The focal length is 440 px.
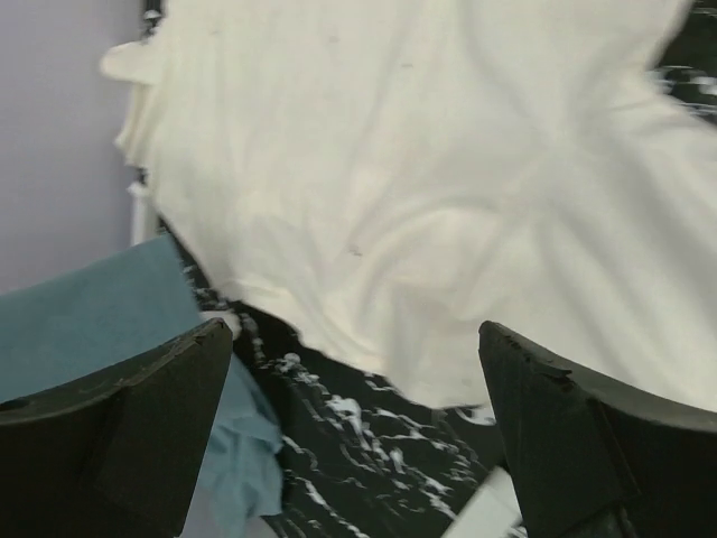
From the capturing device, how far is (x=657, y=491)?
63 millimetres

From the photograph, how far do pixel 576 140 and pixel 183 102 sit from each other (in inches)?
16.12

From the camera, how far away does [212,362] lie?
0.129 metres

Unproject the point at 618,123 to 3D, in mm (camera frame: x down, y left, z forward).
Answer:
(-79, -136, 228)

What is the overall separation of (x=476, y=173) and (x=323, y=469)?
328 millimetres

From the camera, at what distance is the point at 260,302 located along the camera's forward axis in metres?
0.436

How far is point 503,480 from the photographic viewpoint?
29.0 centimetres

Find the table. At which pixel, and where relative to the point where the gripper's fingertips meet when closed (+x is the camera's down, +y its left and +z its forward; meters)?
[350, 413], offset (0.109, 0.007, 0.251)

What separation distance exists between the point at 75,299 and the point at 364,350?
221 millimetres

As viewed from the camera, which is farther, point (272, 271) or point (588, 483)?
point (272, 271)

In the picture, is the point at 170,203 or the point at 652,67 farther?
the point at 170,203

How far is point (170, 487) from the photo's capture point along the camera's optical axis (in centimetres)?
10.1

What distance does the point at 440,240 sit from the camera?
30.4 centimetres

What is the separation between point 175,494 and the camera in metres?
0.105

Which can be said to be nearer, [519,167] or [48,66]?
[519,167]

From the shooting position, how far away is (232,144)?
1.428ft

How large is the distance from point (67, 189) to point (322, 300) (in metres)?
0.371

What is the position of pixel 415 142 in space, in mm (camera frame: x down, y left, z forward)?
(-91, -38, 305)
